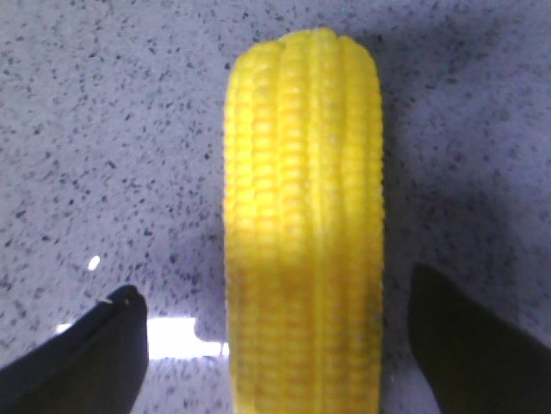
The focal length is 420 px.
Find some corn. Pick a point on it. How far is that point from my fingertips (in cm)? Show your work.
Where the fingertips would meet: at (283, 313), depth ≈ 11.7 cm
Corn: at (303, 125), depth ≈ 11.7 cm
Forward = object depth − fingertip depth = 11.7 − 11.7 = 0.0 cm
Right of the fingertips ≈ 0.6 cm
Down from the fingertips ≈ -5.2 cm
Total distance = √(forward² + right² + down²) = √(0.0² + 0.6² + (-5.2)²) = 5.2 cm
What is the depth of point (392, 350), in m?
0.157
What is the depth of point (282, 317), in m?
0.117
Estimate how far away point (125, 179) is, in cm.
16.7
